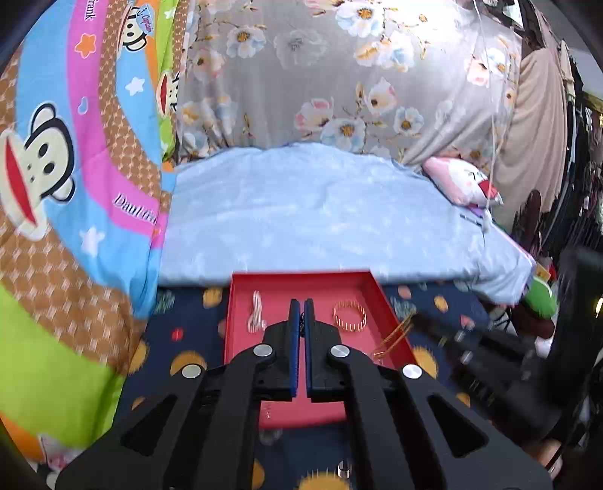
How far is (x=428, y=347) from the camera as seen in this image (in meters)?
0.322

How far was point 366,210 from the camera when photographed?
25.89 inches

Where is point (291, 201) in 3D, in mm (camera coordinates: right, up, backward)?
(-29, 120, -640)

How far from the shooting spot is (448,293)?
442 millimetres

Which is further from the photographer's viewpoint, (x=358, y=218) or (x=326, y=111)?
(x=326, y=111)

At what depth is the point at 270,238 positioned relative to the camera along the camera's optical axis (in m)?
0.481

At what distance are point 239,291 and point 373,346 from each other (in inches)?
9.33

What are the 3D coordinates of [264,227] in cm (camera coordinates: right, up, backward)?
(-8.2, 4.0, -51.5)

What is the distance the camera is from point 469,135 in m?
0.894

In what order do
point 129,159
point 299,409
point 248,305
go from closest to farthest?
1. point 299,409
2. point 248,305
3. point 129,159

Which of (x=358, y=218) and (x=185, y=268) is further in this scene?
(x=358, y=218)

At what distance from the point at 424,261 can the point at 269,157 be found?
766 millimetres

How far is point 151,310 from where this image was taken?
33.1 cm

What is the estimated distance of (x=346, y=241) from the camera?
0.505 m

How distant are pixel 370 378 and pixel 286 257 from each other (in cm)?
37.9

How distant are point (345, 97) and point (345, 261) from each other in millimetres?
832

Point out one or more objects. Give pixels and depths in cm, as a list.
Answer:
- red tray (392, 323): 31.9 cm

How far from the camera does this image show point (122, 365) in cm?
22.7
